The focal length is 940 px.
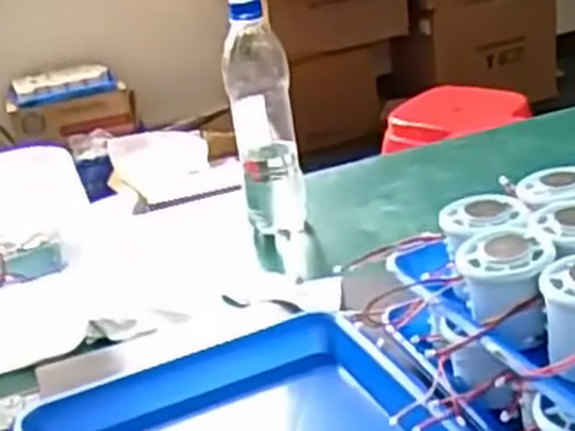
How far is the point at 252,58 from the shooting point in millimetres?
920

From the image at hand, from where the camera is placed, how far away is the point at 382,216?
39.09 inches

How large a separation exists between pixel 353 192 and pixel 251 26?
9.33 inches

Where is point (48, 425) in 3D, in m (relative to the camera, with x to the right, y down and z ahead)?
(-0.165, 0.145, 0.647)

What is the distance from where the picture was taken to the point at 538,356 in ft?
1.813

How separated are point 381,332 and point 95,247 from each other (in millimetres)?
441

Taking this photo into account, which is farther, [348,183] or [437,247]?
[348,183]

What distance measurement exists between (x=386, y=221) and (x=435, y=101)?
1.457 m

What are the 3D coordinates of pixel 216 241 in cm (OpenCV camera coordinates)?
(-7.8, 2.9, 103.5)

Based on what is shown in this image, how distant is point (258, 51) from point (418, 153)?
293 mm

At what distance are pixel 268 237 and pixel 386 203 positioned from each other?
0.139 metres

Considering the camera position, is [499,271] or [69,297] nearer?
[499,271]

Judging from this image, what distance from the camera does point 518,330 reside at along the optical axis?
1.816 feet

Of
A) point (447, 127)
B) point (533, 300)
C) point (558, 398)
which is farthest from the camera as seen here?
point (447, 127)

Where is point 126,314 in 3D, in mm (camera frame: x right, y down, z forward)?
(-143, 88, 833)

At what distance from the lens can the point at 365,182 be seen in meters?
1.062

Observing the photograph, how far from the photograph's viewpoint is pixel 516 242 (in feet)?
1.865

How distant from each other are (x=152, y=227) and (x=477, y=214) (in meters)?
0.536

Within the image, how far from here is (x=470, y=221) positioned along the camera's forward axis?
610 millimetres

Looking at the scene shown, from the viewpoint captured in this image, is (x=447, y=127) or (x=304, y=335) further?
(x=447, y=127)

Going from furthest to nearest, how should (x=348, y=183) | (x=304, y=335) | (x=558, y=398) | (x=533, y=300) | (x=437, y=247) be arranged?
1. (x=348, y=183)
2. (x=304, y=335)
3. (x=437, y=247)
4. (x=533, y=300)
5. (x=558, y=398)

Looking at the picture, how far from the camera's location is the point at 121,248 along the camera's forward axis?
1.011 meters

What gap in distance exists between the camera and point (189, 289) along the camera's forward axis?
0.907 metres
